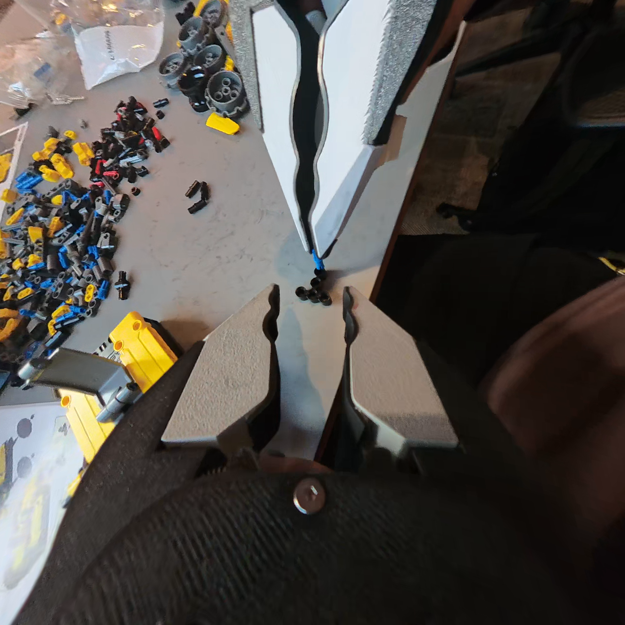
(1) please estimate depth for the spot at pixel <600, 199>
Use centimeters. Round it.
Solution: 53 cm
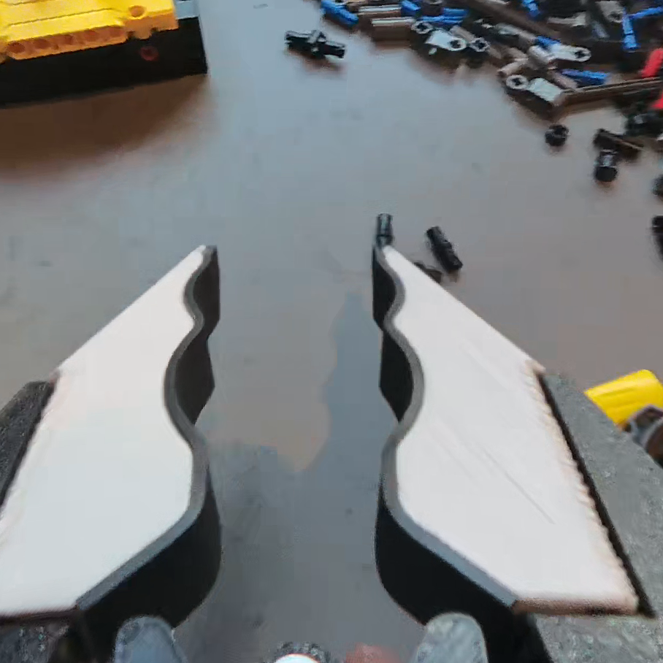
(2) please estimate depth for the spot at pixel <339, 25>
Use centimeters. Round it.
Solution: 23 cm
